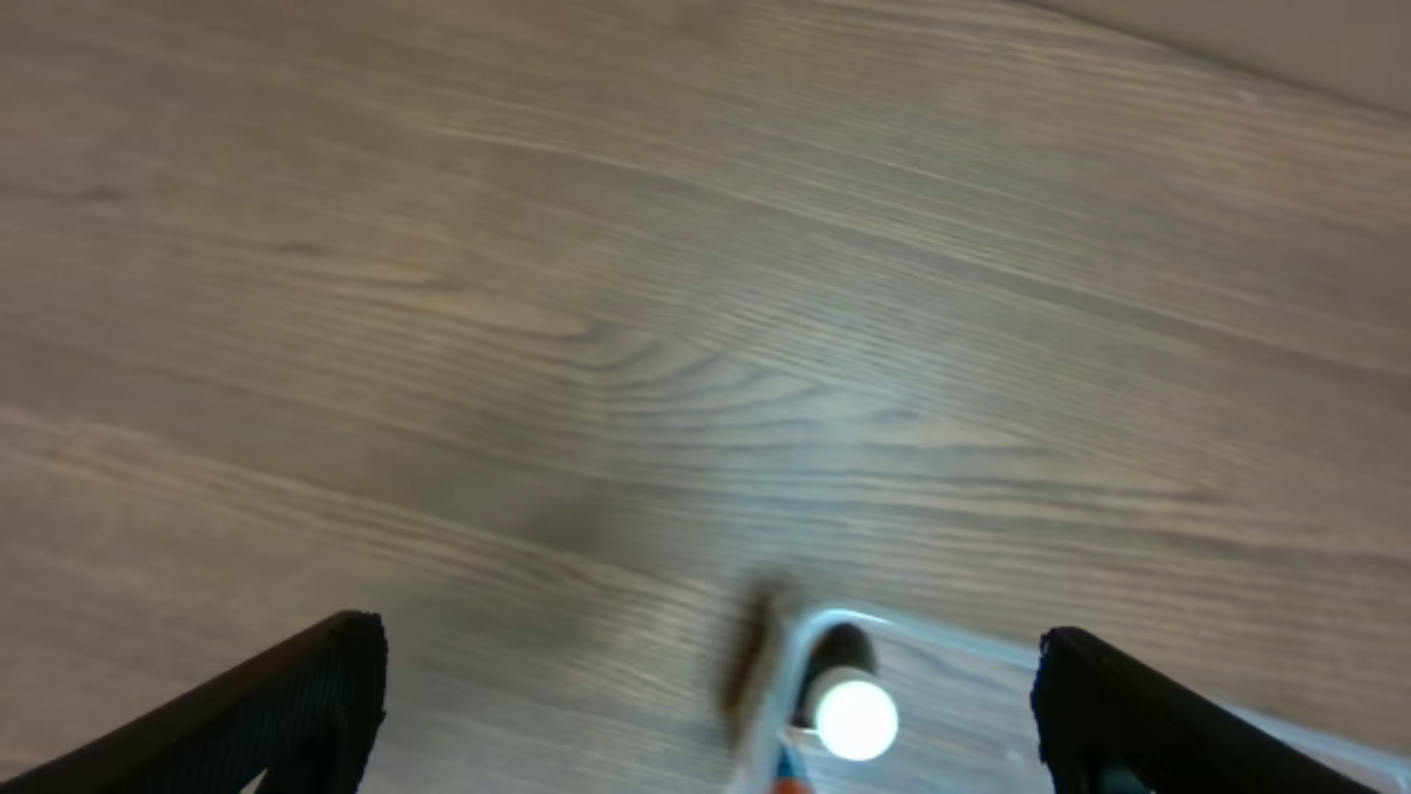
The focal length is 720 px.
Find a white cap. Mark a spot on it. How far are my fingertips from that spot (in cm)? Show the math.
Where the fingertips would meet: pixel (702, 653), depth ≈ 9.5 cm
White cap: pixel (849, 704), depth ≈ 27.1 cm
Ahead = object depth - fingertip depth = 27.1 - 9.5 = 17.6 cm
Right of the fingertips ≈ 5.4 cm
Down from the fingertips ≈ 8.2 cm
Distance = √(ahead² + right² + down²) = √(17.6² + 5.4² + 8.2²) = 20.2 cm
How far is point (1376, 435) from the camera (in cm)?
42.0
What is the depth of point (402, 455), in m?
0.378
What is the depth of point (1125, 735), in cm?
7.5
